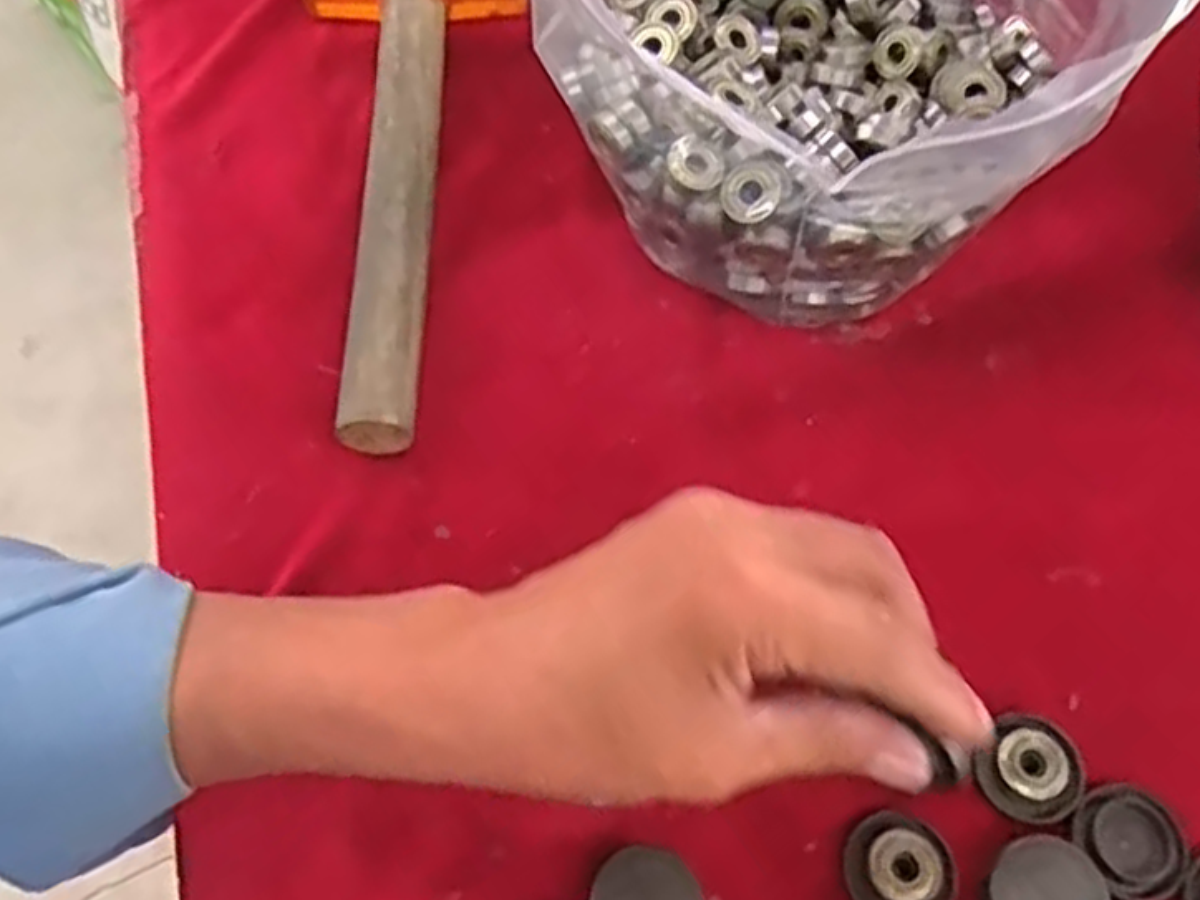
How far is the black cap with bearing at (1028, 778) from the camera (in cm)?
34.6
